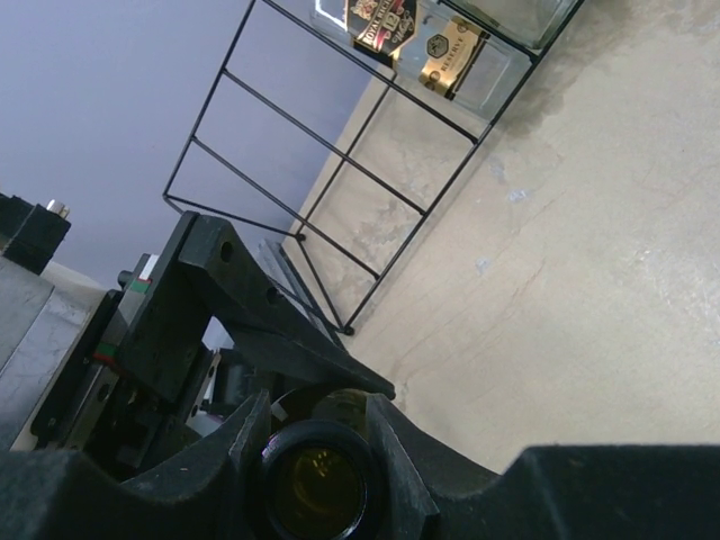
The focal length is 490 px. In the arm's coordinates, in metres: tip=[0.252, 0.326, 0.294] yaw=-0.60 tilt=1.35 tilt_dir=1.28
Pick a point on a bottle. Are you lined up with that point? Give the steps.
Bottle: pixel (411, 34)
Spot straight below the gripper: (684, 452)
Offset right in the image ~ -0.061 m
Offset up in the image ~ 0.345 m
Image right, in the arm's axes = (cos(yaw), sin(yaw)) = (cos(-0.60), sin(-0.60)) = (0.825, -0.565)
Image up, in the arm's axes = (-sin(yaw), cos(yaw)) = (0.565, 0.825)
Move = offset right * image right + offset up * image up = -0.061 * (0.825, -0.565) + 0.345 * (0.565, 0.825) = (0.145, 0.319) m
New position = tip + move = (0.252, 0.326) + (0.145, 0.319) = (0.397, 0.645) m
Length of the move = sqrt(0.145**2 + 0.319**2) = 0.350 m
Lined up (within 0.02 m)? 0.350 >= 0.02, so no
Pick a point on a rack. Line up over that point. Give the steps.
Rack: pixel (339, 323)
Spot straight below the gripper: (684, 452)
Offset right in the image ~ -0.315 m
Offset up in the image ~ 0.181 m
Image right, in the arm's axes = (cos(yaw), sin(yaw)) = (cos(-0.60), sin(-0.60)) = (0.825, -0.565)
Image up, in the arm's axes = (-sin(yaw), cos(yaw)) = (0.565, 0.825)
Move = offset right * image right + offset up * image up = -0.315 * (0.825, -0.565) + 0.181 * (0.565, 0.825) = (-0.158, 0.327) m
New position = tip + move = (0.252, 0.326) + (-0.158, 0.327) = (0.094, 0.653) m
Length of the move = sqrt((-0.158)**2 + 0.327**2) = 0.363 m
Lined up before moving (within 0.02 m)? 0.363 >= 0.02, so no
